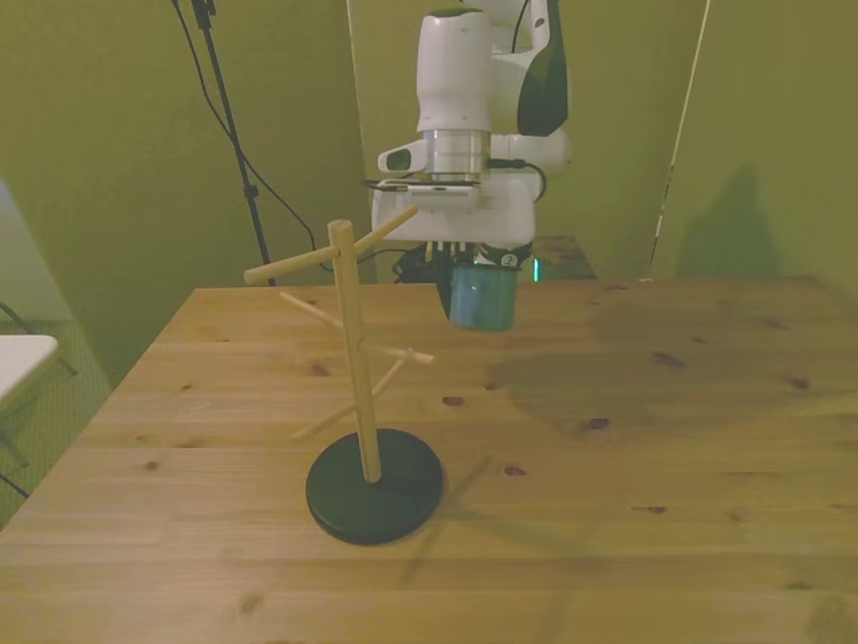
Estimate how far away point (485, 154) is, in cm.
61.1
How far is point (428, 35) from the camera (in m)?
0.57
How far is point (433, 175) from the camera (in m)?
0.61
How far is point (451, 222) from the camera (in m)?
0.63
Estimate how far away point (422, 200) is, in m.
0.64
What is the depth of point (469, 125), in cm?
58.3
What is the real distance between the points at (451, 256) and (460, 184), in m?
0.09
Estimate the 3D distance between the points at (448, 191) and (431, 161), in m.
0.04
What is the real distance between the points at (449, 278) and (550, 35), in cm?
33.2
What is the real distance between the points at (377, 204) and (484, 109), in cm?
16.7
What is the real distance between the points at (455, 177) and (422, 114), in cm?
7.9
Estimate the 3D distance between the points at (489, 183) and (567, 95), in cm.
15.2
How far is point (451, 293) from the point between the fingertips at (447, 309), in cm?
2.7
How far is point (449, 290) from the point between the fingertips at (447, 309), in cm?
3.0
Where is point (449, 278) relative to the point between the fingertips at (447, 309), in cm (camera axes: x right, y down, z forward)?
0.3, -3.8, -2.2
